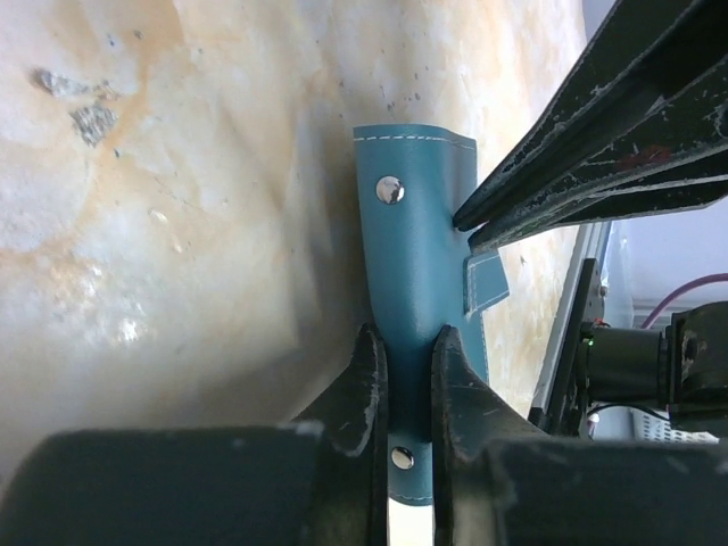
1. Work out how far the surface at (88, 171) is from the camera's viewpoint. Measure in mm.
Roughly 91 millimeters.
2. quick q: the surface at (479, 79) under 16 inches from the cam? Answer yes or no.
Yes
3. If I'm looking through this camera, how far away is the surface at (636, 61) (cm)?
Looks like 10.1 centimeters.
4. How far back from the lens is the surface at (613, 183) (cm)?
11.3 centimeters.
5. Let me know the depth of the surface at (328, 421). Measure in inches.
About 3.2 inches from the camera.
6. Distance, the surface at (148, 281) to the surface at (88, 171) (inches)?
Somewhere around 0.9 inches.
